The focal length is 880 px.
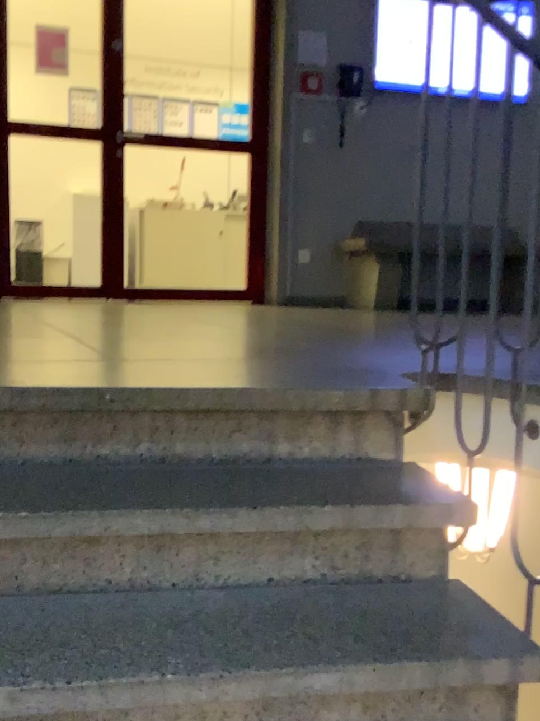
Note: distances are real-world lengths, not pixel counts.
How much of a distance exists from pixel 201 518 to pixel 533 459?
0.82 meters

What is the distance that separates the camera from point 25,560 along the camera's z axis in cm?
158

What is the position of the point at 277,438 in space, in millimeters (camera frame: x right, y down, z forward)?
(15, 170, 1907)

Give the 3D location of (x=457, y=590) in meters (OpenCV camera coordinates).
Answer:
(0.35, 0.43, 1.65)

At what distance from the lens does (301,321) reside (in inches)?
132

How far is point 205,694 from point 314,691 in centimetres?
17

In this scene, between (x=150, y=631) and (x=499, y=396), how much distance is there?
941mm

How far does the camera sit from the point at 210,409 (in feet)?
6.17

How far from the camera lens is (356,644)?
56.2 inches

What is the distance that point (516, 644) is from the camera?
1471 mm

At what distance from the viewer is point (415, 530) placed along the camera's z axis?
5.49ft

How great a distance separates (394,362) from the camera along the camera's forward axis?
2256 millimetres

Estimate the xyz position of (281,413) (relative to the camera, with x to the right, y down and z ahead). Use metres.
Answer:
(0.02, 0.12, 1.92)

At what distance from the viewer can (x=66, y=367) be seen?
2049mm

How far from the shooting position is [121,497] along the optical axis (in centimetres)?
163
